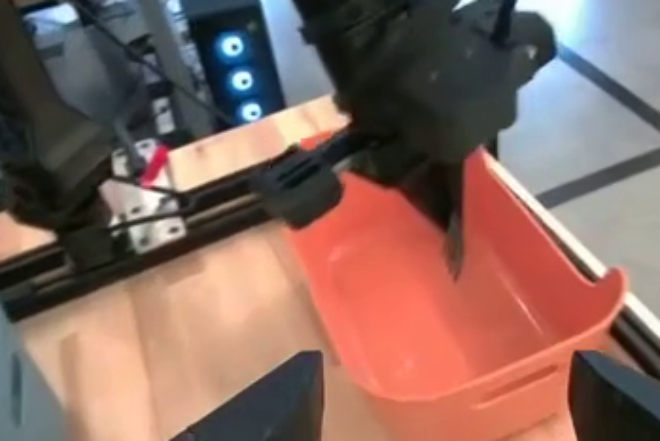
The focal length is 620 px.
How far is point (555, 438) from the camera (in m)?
0.44
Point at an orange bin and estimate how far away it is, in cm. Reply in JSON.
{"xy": [454, 347], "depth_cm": 49.8}
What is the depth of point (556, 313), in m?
0.47
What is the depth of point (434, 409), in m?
0.35
